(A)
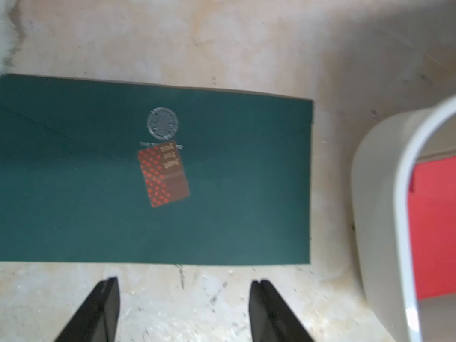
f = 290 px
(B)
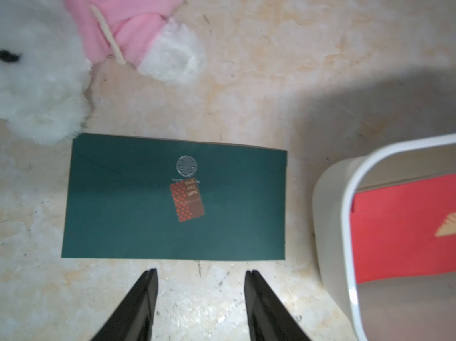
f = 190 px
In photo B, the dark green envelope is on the left.
